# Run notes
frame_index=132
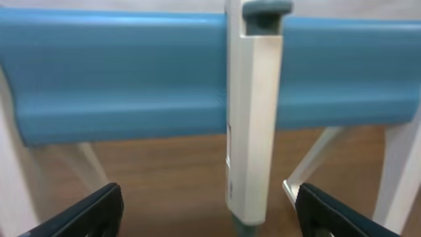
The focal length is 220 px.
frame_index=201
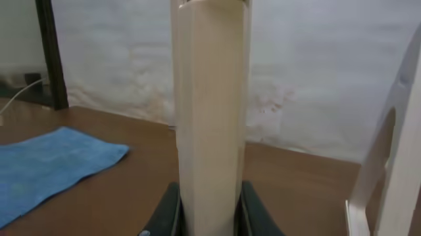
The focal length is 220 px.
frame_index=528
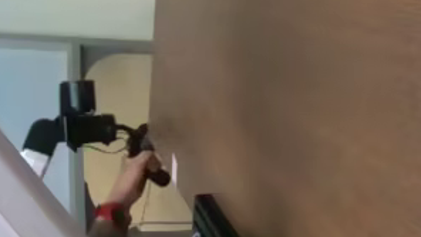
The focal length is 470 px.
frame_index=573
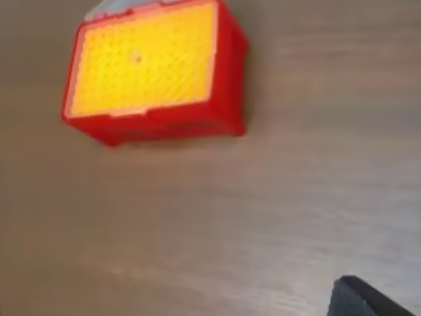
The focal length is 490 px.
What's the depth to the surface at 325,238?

30.4 cm.

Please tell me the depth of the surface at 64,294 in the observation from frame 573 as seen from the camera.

36.8 cm.

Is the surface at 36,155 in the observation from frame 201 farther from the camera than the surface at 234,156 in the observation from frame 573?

Yes.

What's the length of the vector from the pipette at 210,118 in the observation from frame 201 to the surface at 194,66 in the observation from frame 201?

1.6 cm.

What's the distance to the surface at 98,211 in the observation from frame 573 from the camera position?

38.0 cm.

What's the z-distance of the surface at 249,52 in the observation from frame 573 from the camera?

36.8 cm.

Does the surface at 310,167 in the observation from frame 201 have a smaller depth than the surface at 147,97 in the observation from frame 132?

No.

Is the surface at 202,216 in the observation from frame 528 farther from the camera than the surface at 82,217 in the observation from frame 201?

Yes.

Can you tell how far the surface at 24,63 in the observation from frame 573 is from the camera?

47.9 cm.

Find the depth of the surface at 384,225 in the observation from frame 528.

26.9 cm.

